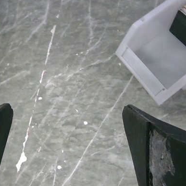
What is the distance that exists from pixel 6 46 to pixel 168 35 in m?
0.366

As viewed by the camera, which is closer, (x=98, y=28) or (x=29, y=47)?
(x=98, y=28)

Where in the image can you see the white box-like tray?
(143,63)

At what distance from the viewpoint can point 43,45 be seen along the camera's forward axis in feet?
1.393

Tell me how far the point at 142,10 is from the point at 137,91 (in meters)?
0.172

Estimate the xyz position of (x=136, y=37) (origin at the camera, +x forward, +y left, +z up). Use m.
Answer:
(0.321, -0.072, 0.094)

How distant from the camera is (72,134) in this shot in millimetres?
359

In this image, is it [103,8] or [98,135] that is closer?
[98,135]

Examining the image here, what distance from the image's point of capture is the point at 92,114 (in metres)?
0.361

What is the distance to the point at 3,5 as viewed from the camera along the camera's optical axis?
1.604 ft

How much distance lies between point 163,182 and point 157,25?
296 mm

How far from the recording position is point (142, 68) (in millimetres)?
317

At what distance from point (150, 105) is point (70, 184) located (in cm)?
20.0

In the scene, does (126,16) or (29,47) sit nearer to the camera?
(126,16)

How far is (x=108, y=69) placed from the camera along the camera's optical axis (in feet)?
1.234

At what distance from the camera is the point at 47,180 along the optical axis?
0.348 metres

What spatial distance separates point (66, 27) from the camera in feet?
1.387

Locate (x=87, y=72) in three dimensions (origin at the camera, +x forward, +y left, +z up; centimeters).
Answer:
(38.4, 1.2, 4.1)
